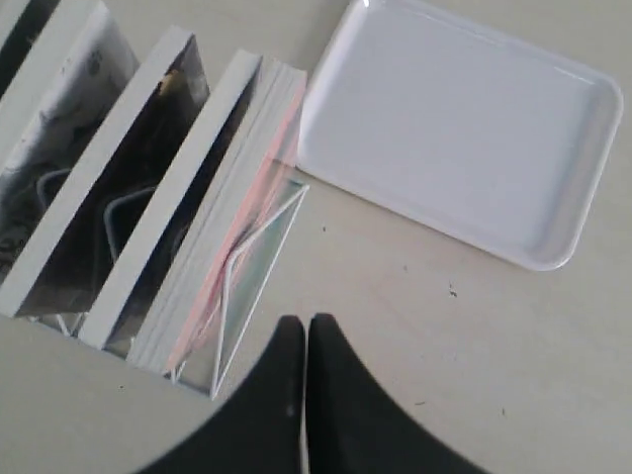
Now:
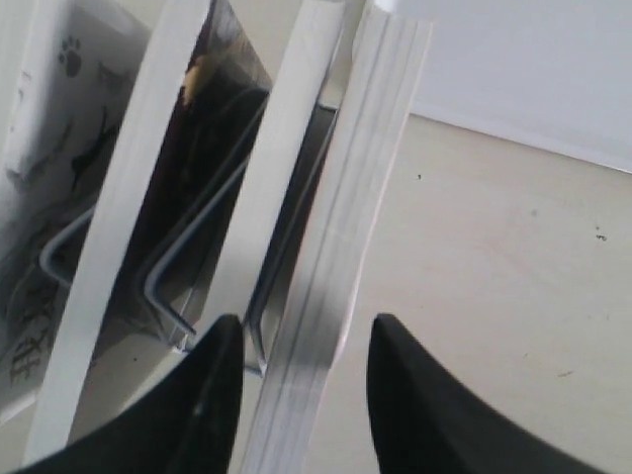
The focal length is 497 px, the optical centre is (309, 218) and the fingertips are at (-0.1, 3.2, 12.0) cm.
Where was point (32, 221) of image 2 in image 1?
[41, 154]
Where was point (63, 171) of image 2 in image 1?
[68, 131]
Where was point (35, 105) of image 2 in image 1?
[67, 80]
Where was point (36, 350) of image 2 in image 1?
[12, 253]
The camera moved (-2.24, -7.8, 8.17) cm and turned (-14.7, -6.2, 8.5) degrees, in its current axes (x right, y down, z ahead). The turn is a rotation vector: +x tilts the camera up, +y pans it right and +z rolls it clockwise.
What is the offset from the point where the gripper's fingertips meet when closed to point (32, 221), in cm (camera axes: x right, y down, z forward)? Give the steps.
Same point in image 1: (41, 154)
Lens distortion: small
With the camera's turn undone = (41, 154) rotated by (14.7, 6.2, -8.5) degrees = (78, 62)
Disparity in y = 62 - 221 = -159 px
Pixels from centre = 62 - 218 = -156 px
Depth = (focal length * move down - pixels from centre * move ahead) / disparity = (497 * (-7.8) - (-156) * 8.17) / (-159) = (-3876.6 - (-1274.52)) / (-159) = -2602.08 / (-159) = 16.4 cm
Right of the camera = (x - centre x) * depth / focal length = (32 - 309) * 16.4 / 497 = -9.1 cm
Down from the camera = (y - centre y) * depth / focal length = (221 - 218) * 16.4 / 497 = 0.1 cm
From the fingertips = (right, down, depth) - fingertips = (-9.1, 0.1, 16.4) - (-0.1, 3.2, 12.0) = (-9.0, -3.1, 4.4) cm
Is that point where the fingertips would close? no
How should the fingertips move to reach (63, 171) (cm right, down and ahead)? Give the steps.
Same point in image 1: (68, 131)
Lens distortion: small
With the camera's turn undone = (68, 131) rotated by (14.7, 6.2, -8.5) degrees = (97, 33)
Disparity in y = 33 - 171 = -138 px
Pixels from centre = 33 - 218 = -185 px
Depth = (focal length * move down - pixels from centre * move ahead) / disparity = (497 * (-7.8) - (-185) * 8.17) / (-138) = (-3876.6 - (-1511.45)) / (-138) = -2365.15 / (-138) = 17.1 cm
Right of the camera = (x - centre x) * depth / focal length = (63 - 309) * 17.1 / 497 = -8.5 cm
Down from the camera = (y - centre y) * depth / focal length = (171 - 218) * 17.1 / 497 = -1.6 cm
From the fingertips = (right, down, depth) - fingertips = (-8.5, -1.6, 17.1) - (-0.1, 3.2, 12.0) = (-8.4, -4.8, 5.1) cm
Is that point where the fingertips would close? no
